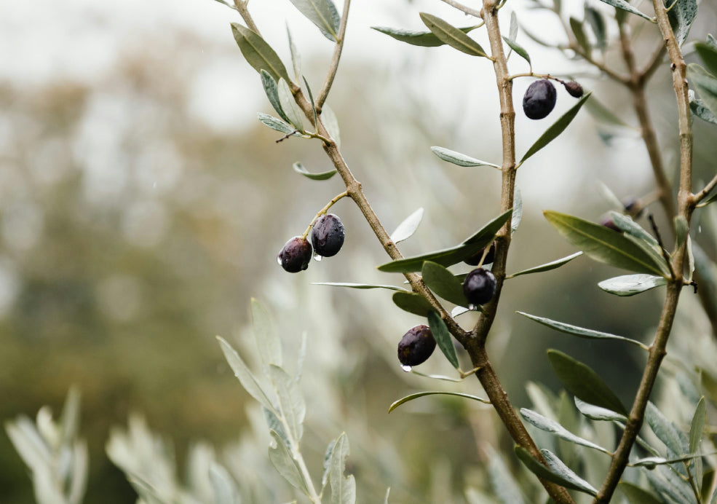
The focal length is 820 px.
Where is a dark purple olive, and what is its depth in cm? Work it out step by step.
Pixel: (327, 235)
Endpoints: (325, 256), (330, 213)
Size in the image = sqrt((330 - 325)**2 + (256 - 213)**2) = 43 px
Physical size ~ 2.0 cm
Distance = focal length * physical size / size in the image = 820 * 2.0 / 43 = 38.1 cm
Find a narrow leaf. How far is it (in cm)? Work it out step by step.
Pixel: (451, 252)
Endpoints: (383, 271), (509, 217)
Size in the image = sqrt((509 - 383)**2 + (271 - 217)**2) = 137 px
Physical size ~ 5.2 cm
Distance = focal length * physical size / size in the image = 820 * 5.2 / 137 = 31.1 cm
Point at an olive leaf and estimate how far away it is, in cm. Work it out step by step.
Pixel: (418, 35)
Endpoints: (371, 28), (482, 25)
Size in the image = sqrt((482 - 371)**2 + (28 - 25)**2) = 111 px
Physical size ~ 4.9 cm
Distance = focal length * physical size / size in the image = 820 * 4.9 / 111 = 36.2 cm
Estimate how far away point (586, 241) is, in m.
0.312
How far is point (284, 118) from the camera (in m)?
0.338
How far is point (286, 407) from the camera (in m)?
0.385
